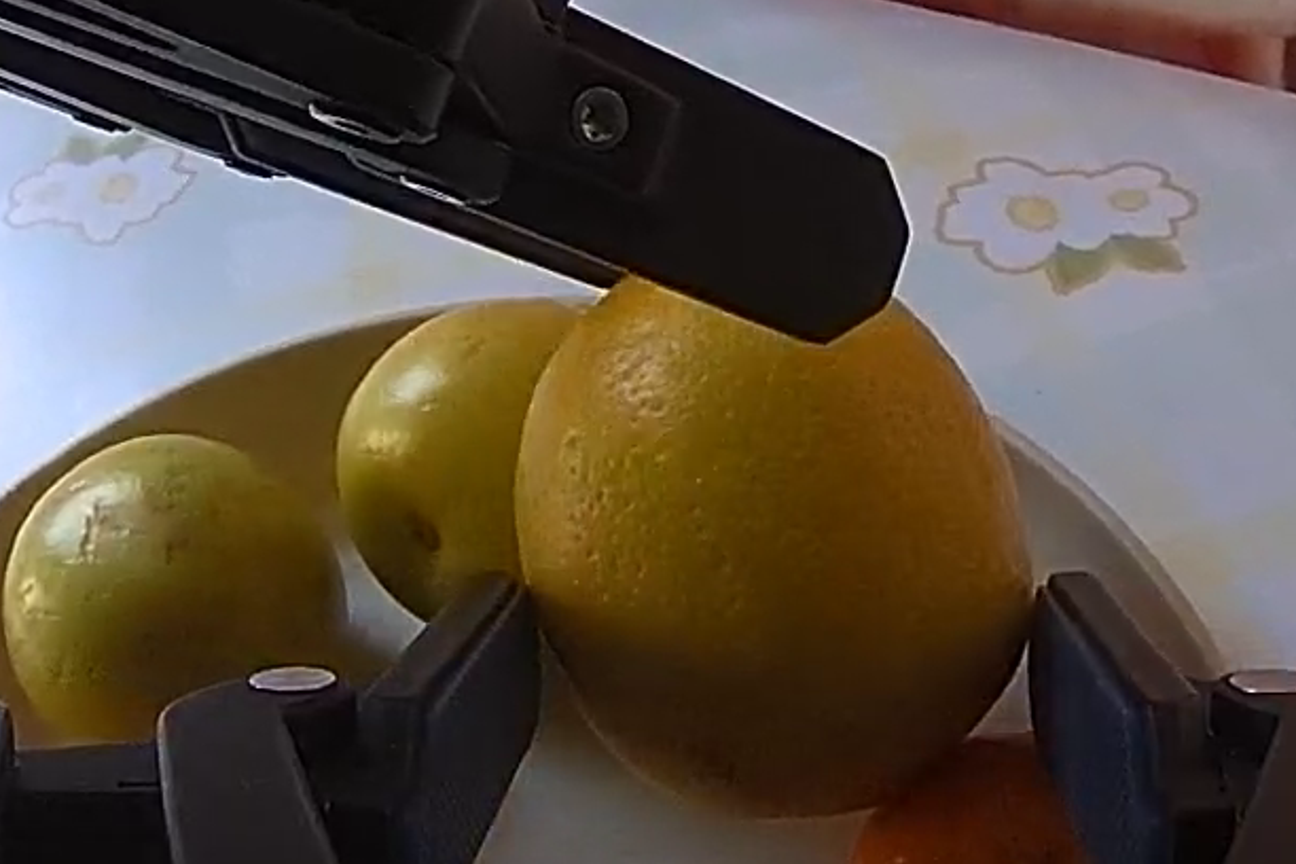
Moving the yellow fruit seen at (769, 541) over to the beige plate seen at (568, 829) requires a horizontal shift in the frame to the left.
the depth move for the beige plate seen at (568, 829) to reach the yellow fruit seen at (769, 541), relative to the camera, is closer
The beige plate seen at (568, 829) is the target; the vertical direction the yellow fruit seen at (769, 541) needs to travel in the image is down.
